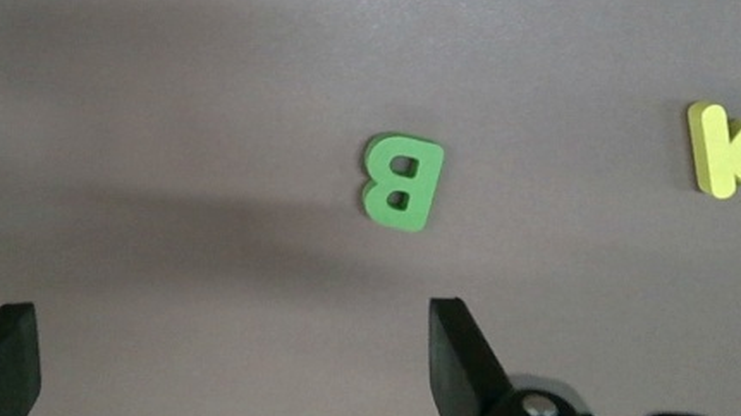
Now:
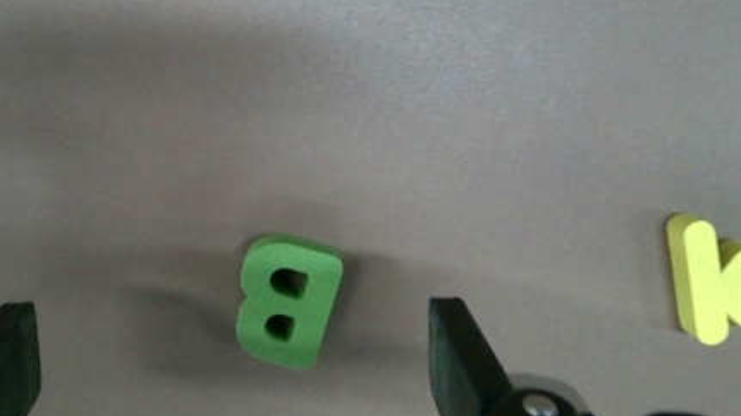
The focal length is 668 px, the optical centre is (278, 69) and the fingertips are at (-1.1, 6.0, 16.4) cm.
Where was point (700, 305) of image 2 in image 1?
[714, 168]
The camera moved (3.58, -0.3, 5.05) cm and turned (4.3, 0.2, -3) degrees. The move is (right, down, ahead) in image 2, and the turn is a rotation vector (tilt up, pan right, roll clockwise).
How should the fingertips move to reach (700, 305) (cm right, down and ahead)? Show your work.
Match in image 1: (714, 168)
Lens distortion: small
Without the rotation = (714, 168) rotated by (-4.3, -0.2, 3) degrees = (710, 243)
Parallax in y = 243 - 305 = -62 px
Pixels from centre = 243 - 69 = 174 px
Depth = (focal length * move down - pixels from centre * move ahead) / parallax = (668 * (-0.3) - 174 * 5.05) / (-62) = (-200.4 - 878.7) / (-62) = -1079.1 / (-62) = 17.4 cm
Right of the camera = (x - centre x) * depth / focal length = (700 - 278) * 17.4 / 668 = 11.0 cm
Down from the camera = (y - centre y) * depth / focal length = (305 - 69) * 17.4 / 668 = 6.1 cm
From the fingertips = (right, down, depth) - fingertips = (11.0, 6.1, 17.4) - (-1.1, 6.0, 16.4) = (12.1, 0.1, 1.0) cm
Between the fingers? no
